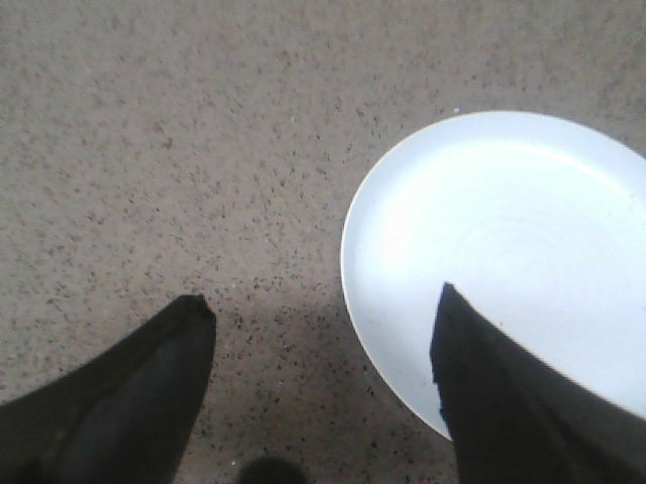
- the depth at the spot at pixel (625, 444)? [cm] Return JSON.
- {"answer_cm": 6.5}
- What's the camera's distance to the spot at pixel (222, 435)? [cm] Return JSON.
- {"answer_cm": 22.3}
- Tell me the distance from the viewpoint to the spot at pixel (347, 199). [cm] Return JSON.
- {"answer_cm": 28.0}
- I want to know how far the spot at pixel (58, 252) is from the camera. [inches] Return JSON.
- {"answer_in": 10.4}
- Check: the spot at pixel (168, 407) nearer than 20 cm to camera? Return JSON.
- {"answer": true}
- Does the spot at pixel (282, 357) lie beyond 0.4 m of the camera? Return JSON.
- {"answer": false}
